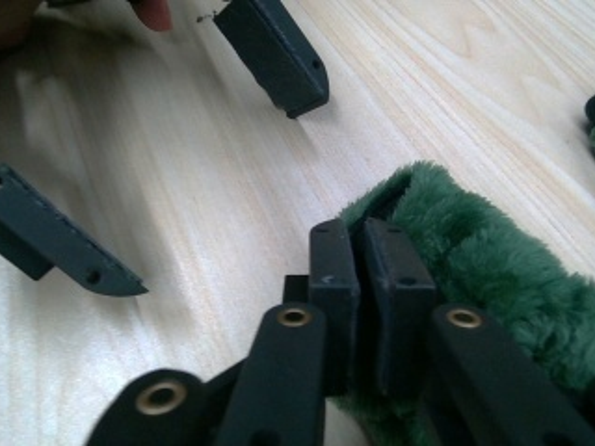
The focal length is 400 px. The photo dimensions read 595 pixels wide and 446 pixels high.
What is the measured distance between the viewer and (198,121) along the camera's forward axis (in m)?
0.146

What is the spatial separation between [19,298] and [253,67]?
9.8cm

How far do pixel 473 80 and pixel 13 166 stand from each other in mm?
168

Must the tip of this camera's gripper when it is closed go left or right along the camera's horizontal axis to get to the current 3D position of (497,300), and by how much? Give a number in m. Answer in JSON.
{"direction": "right", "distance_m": 0.025}

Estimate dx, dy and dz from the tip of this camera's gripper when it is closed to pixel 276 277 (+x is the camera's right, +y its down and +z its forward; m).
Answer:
(-0.019, 0.007, 0.004)

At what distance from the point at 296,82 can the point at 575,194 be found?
9.8 centimetres

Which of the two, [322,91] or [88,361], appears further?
[322,91]

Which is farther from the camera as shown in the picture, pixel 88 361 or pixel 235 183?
pixel 235 183

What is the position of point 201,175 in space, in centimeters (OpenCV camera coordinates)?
(-3.1, -1.6, 13.4)

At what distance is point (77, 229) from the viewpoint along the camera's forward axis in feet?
0.296

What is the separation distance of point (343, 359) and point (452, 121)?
0.352 feet

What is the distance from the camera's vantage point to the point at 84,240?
0.296 feet

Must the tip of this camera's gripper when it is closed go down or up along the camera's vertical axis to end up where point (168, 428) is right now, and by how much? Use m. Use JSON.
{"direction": "down", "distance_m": 0.016}

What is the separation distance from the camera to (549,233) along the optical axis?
0.398 feet

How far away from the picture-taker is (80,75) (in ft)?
0.520

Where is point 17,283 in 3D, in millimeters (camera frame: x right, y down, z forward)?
(-79, 17, 116)

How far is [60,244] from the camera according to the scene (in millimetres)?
88

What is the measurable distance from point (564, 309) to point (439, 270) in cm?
2.4

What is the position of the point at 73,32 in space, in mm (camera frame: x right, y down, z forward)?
(-94, -80, 172)

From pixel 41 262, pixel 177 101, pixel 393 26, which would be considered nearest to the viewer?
pixel 41 262

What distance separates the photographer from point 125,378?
103 millimetres

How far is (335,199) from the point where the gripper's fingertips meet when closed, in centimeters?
2.3

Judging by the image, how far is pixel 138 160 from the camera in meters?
0.137

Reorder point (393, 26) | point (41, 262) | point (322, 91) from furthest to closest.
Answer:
1. point (393, 26)
2. point (322, 91)
3. point (41, 262)

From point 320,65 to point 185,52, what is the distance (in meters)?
0.066

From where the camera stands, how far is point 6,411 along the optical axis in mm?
100

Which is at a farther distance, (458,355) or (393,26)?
(393,26)
